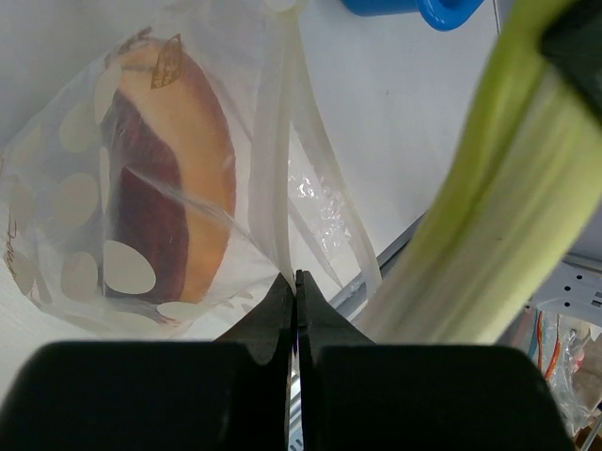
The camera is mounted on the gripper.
deeper of the zip-top bag at <86, 216> and the spot at pixel <391, 237> = spot at pixel <391, 237>
camera-to-spot at pixel <333, 83> distance (inches) = 15.8
the zip-top bag at <86, 216> / the spot at pixel <10, 248> distance (inches) = 2.3
range offset the spot at pixel <367, 200> behind the spot at pixel <16, 248> (inches) = 7.8
range to the spot at pixel <10, 248> (inches) = 10.7
the spot at pixel <287, 37> z distance from camera (inches) = 14.0
